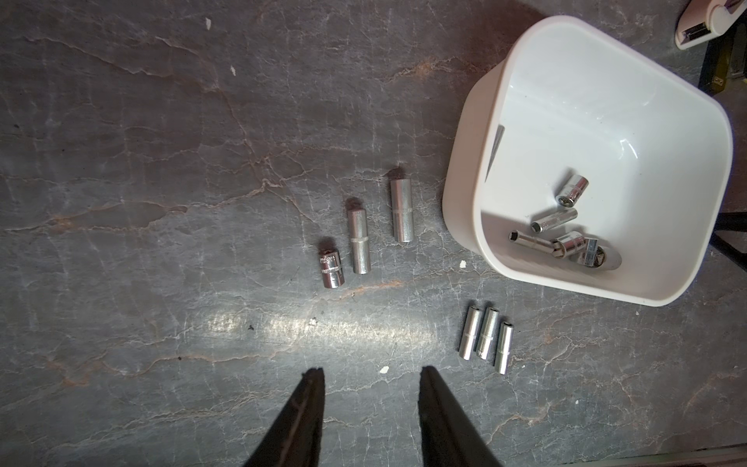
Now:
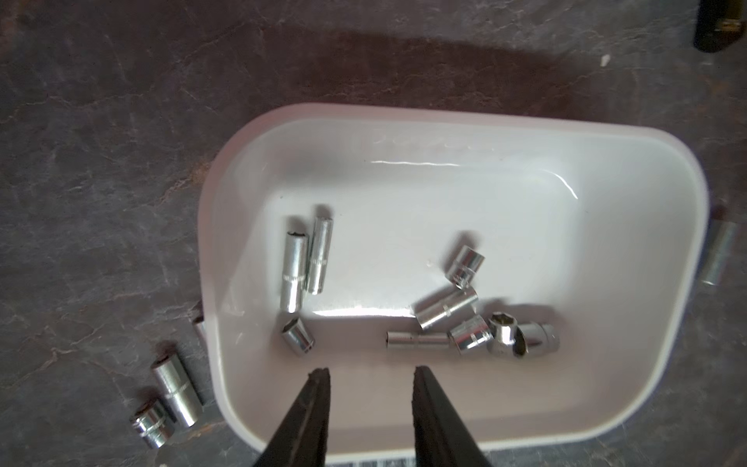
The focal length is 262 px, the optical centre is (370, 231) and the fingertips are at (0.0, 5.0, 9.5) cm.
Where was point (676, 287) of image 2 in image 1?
[708, 219]
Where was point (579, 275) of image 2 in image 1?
[631, 218]
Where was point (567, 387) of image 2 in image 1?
[629, 286]
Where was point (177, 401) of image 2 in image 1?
[360, 248]
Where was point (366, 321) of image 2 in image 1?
[501, 220]
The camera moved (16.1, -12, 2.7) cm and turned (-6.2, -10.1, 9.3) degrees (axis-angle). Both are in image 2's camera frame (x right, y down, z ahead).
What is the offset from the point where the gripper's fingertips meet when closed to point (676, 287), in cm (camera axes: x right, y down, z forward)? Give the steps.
Same point in image 1: (708, 219)
Lens distortion: small
With the camera's turn undone = (708, 219) rotated by (6.2, 10.1, -9.3) degrees = (871, 103)
Parallax in x = 871 - 676 = 195 px
Pixels from centre = 871 - 370 = 501 px
Depth = (focal length * move right - pixels from centre * move ahead) / parallax = (262 * 16.1 - 501 * 2.7) / 195 = (4218.2 - 1352.7) / 195 = 2865.5 / 195 = 14.7 cm
Right of the camera ≈ 17.3 cm
Down from the camera ≈ 3.0 cm
Offset = (right, down, depth) - fingertips = (17.3, 3.0, 14.7) - (0.0, 5.0, 9.5) = (17.3, -2.0, 5.2) cm
Between the fingers? no
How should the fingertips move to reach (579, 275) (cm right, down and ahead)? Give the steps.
Same point in image 1: (631, 218)
Lens distortion: small
With the camera's turn undone = (631, 218) rotated by (6.2, 10.1, -9.3) degrees = (742, 125)
Parallax in x = 742 - 579 = 163 px
Pixels from centre = 742 - 370 = 372 px
Depth = (focal length * move right - pixels from centre * move ahead) / parallax = (262 * 16.1 - 372 * 2.7) / 163 = (4218.2 - 1004.4) / 163 = 3213.8 / 163 = 19.7 cm
Right of the camera ≈ 15.7 cm
Down from the camera ≈ 3.1 cm
Offset = (right, down, depth) - fingertips = (15.7, 3.1, 19.7) - (0.0, 5.0, 9.5) = (15.7, -1.9, 10.2) cm
Between the fingers? no
